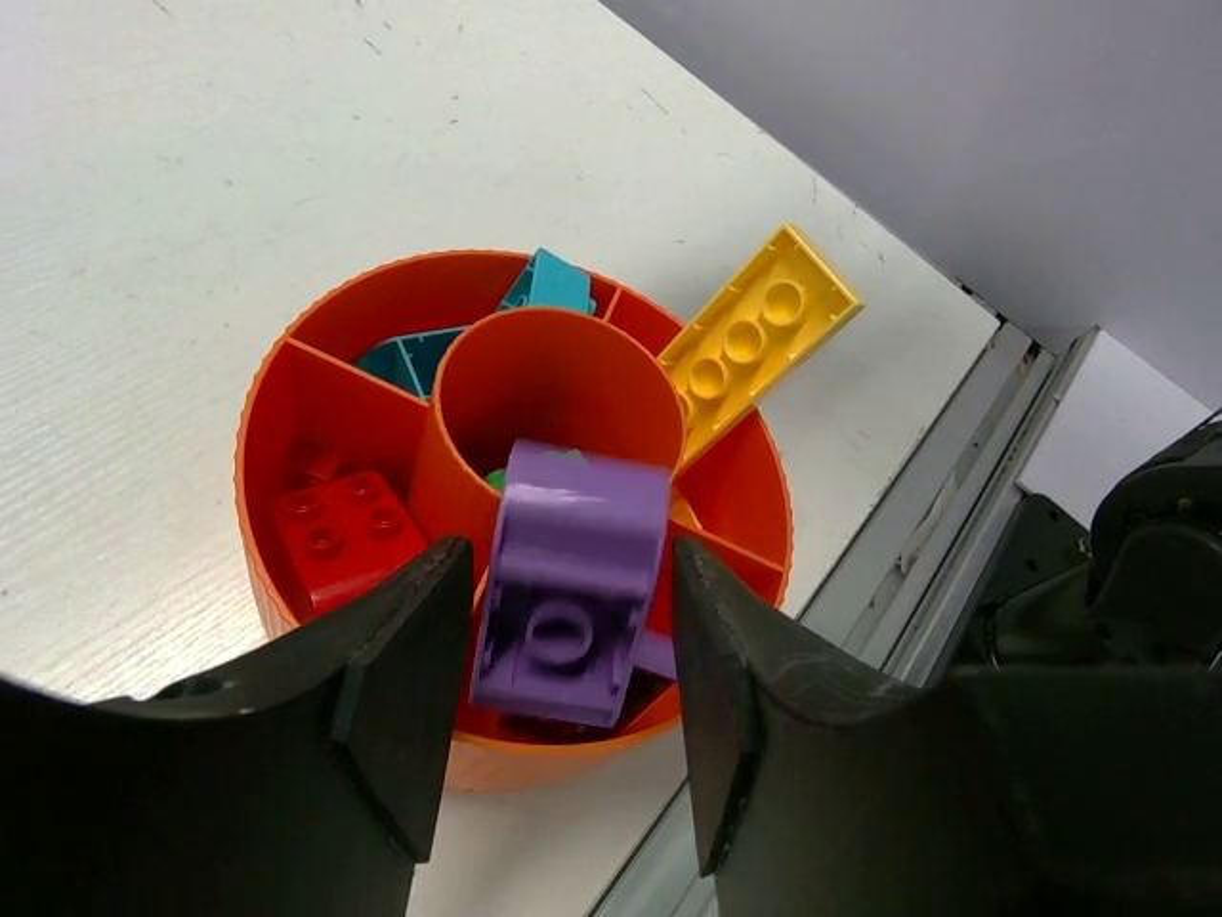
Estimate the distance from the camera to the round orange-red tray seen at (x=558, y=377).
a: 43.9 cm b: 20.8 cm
b
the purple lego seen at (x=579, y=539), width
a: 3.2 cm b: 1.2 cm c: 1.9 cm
a
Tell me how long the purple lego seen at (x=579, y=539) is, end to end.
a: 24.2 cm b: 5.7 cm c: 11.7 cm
b
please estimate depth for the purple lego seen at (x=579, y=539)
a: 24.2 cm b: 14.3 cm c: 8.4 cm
b
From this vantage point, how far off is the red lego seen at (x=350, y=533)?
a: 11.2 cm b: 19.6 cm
b
